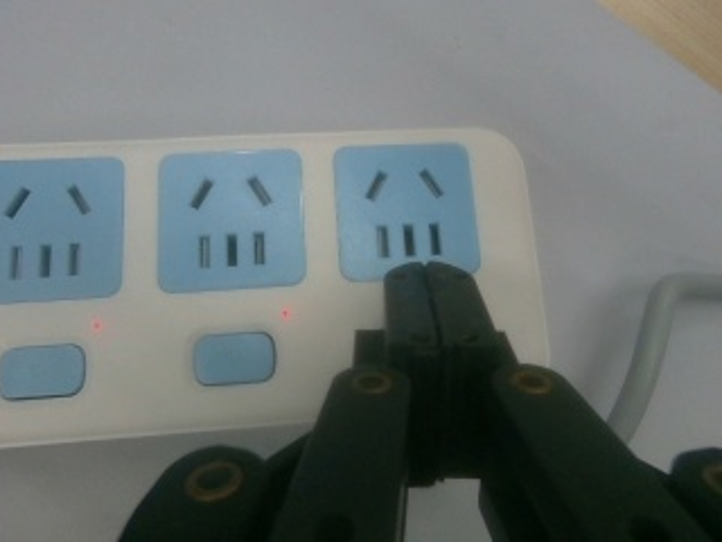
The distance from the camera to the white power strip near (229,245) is 11.7 cm.
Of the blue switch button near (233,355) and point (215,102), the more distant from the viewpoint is point (215,102).
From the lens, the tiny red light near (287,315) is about 11.5 cm away.
